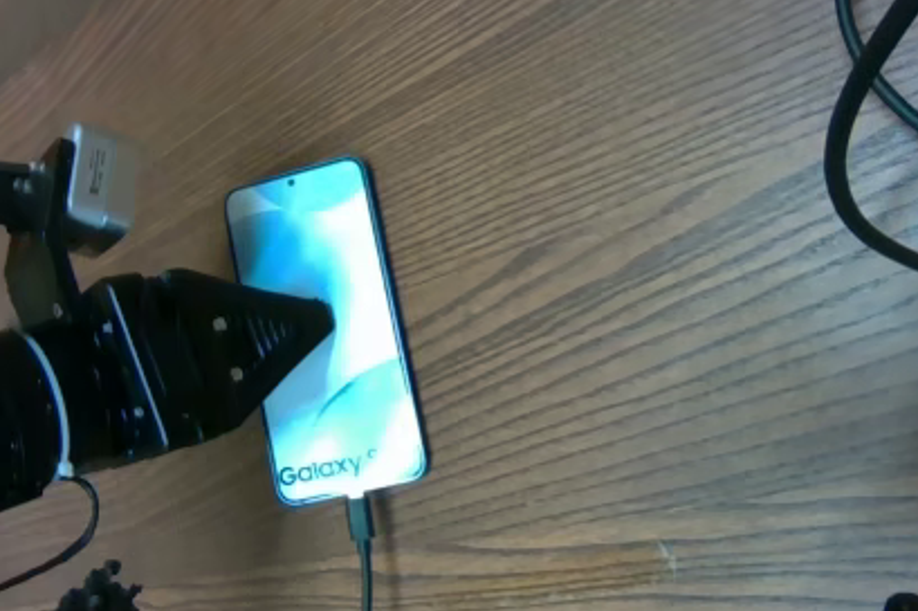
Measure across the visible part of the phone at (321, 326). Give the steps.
True span: about 16.6 cm
Endpoints: (290, 173), (357, 495)
Apparent span = sqrt((357 - 290)^2 + (495 - 173)^2) = 329 px
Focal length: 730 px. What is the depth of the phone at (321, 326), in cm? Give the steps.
Depth = focal length * true span / apparent span = 730 * 16.6 / 329 = 36.8 cm
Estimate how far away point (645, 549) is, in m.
0.295
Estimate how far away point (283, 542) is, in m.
0.402
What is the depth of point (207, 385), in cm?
28.6
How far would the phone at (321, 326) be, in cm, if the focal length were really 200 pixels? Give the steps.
Depth = focal length * true span / apparent span = 200 * 16.6 / 329 = 10.1 cm
